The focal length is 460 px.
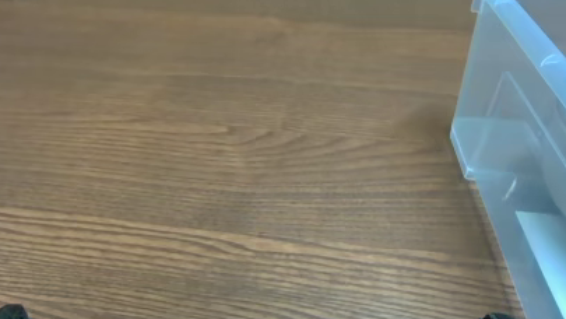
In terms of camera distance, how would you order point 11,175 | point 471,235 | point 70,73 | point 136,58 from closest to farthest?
point 471,235 < point 11,175 < point 70,73 < point 136,58

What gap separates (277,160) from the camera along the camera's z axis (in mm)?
369

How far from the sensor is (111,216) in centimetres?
31.2

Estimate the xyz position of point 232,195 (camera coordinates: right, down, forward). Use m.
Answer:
(-0.038, 0.026, 0.336)

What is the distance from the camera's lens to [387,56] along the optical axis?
1.709ft

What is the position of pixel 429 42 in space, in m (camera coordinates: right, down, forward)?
(0.175, -0.139, 0.554)

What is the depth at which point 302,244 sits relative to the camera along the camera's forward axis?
303mm

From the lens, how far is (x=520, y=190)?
1.050ft

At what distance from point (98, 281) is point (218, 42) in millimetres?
339

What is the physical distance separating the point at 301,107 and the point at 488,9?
0.175 m

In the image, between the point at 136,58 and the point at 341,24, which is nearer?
the point at 136,58

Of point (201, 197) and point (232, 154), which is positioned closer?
point (201, 197)

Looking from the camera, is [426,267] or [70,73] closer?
[426,267]

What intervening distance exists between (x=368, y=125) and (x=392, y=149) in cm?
3.7

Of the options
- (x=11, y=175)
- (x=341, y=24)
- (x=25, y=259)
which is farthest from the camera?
(x=341, y=24)

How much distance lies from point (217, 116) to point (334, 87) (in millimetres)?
127

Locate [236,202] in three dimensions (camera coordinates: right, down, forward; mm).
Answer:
(-34, 31, 329)

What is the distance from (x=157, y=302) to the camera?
26.1 cm

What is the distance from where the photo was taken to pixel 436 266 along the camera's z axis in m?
0.295

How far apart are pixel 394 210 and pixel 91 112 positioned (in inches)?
11.02

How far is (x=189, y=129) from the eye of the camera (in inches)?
15.57

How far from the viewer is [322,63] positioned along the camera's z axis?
50.2 cm

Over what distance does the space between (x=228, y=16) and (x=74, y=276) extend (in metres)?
0.415
